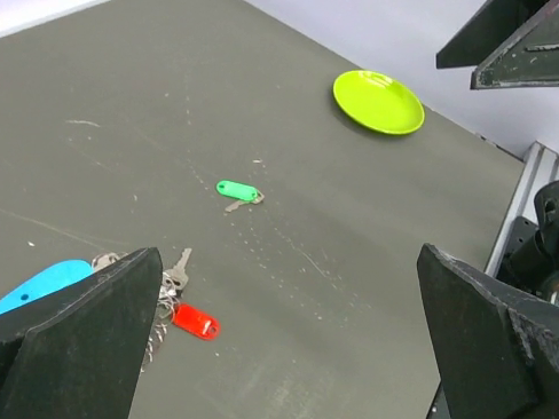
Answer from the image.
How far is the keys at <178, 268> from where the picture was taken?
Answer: 18 inches.
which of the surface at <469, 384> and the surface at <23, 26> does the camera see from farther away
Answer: The surface at <23, 26>.
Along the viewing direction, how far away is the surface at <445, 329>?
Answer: 5 inches.
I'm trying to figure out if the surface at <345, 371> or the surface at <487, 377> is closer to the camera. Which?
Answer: The surface at <487, 377>.
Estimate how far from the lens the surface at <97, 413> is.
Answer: 4 inches.
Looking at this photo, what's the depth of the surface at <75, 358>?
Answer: 4 inches.
